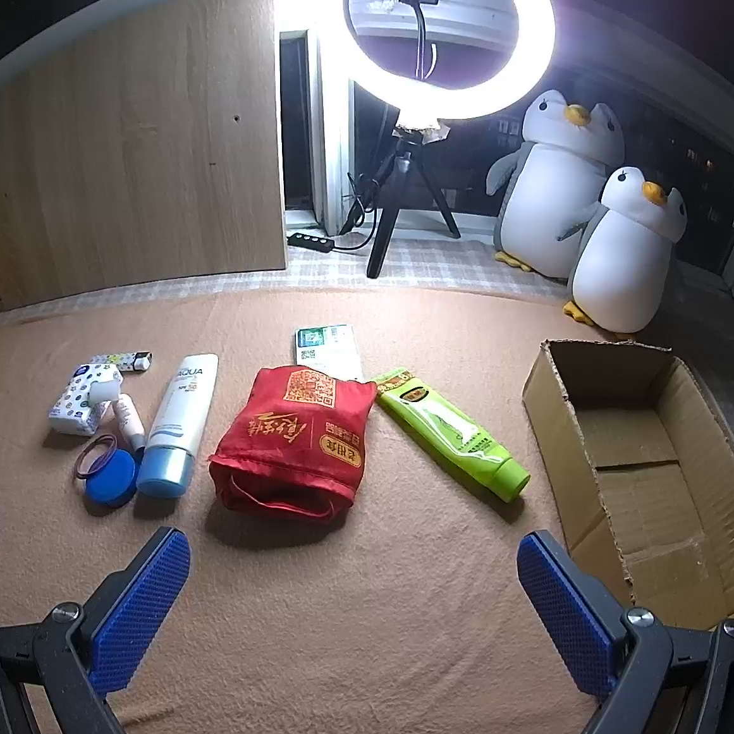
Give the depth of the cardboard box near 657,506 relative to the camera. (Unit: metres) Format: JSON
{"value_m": 0.251}

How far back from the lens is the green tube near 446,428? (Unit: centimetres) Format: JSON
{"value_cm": 29.5}

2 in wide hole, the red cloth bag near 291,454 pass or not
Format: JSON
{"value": false}

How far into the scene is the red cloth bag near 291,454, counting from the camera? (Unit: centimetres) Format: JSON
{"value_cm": 25.1}

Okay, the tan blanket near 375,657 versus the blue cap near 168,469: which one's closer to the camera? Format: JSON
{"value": "tan blanket"}

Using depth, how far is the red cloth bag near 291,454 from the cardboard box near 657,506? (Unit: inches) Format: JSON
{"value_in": 11.9}

